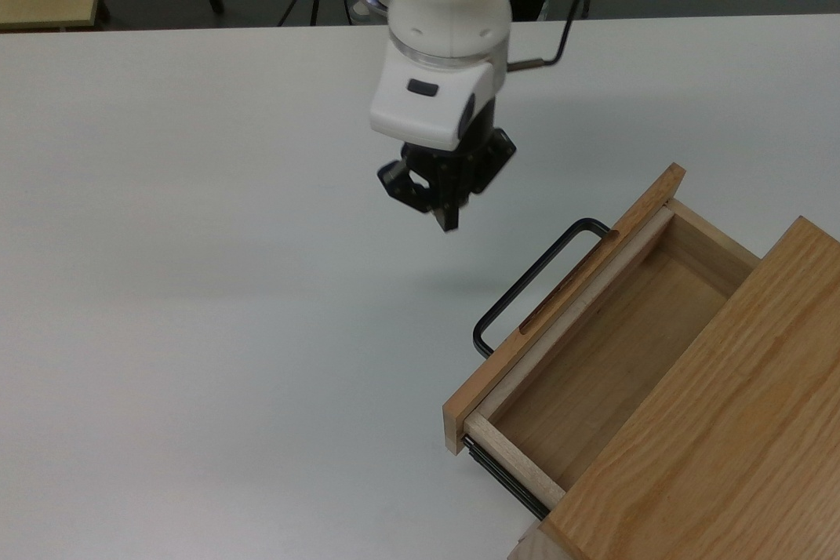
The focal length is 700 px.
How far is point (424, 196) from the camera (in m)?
0.626
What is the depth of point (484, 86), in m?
0.496
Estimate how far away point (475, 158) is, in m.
0.599
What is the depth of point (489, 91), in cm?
50.6
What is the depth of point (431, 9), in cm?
44.8
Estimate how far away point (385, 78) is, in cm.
48.2
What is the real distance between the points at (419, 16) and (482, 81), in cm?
6.3
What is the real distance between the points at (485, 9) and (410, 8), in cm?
4.9
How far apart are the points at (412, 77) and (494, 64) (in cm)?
6.0
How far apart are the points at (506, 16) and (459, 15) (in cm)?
4.3
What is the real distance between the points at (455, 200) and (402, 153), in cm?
7.7
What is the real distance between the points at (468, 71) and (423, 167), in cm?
12.7
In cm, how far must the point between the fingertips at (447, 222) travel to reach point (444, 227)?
1.1
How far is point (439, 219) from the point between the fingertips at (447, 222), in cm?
2.2
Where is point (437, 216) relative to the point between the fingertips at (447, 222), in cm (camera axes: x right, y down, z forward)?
-0.9, -0.3, -2.5
